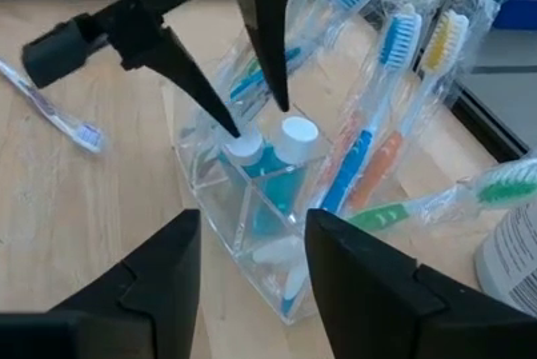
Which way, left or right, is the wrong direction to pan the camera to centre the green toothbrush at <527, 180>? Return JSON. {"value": "left"}
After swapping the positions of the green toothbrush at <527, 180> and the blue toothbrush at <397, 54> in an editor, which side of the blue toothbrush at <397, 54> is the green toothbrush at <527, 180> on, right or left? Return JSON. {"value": "left"}
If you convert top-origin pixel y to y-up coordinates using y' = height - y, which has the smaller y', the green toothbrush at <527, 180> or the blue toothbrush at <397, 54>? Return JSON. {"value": "the green toothbrush"}
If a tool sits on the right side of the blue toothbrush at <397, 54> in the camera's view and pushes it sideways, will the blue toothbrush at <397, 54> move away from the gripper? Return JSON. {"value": "no"}
